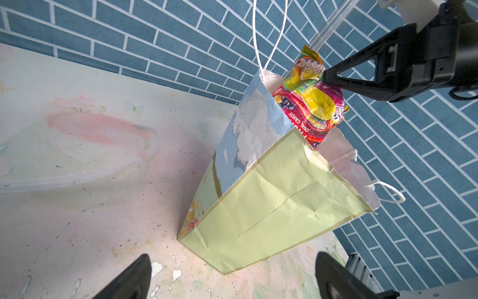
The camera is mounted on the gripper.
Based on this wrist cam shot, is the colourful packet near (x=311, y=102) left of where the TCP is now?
No.
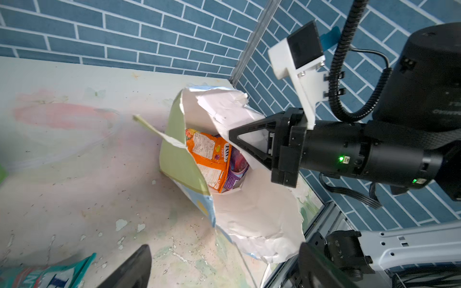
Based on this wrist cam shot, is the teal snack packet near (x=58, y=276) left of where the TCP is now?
Yes.
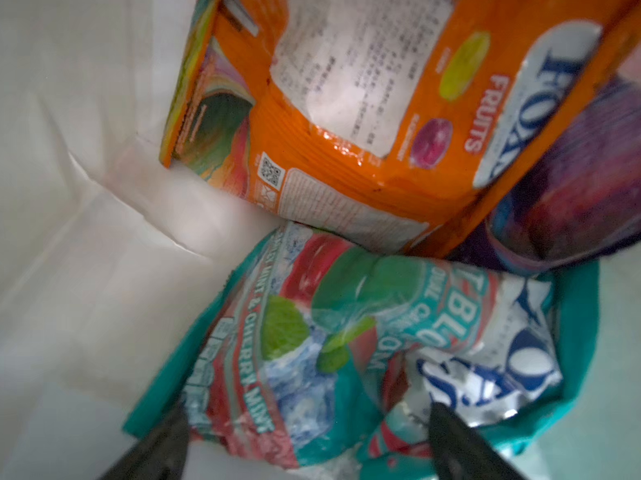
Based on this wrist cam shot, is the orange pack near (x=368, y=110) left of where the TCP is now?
No.
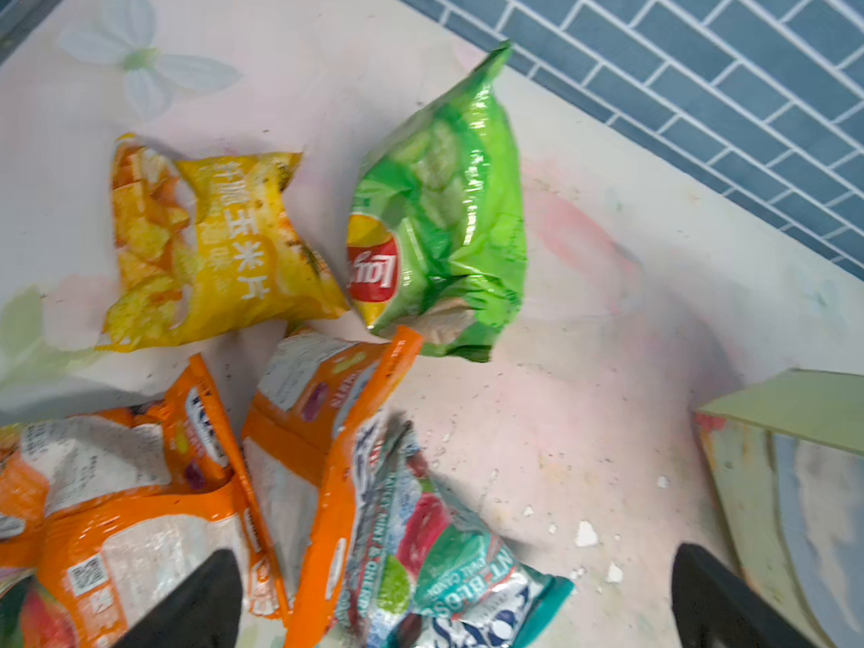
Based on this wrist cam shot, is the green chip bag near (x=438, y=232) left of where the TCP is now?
Yes.
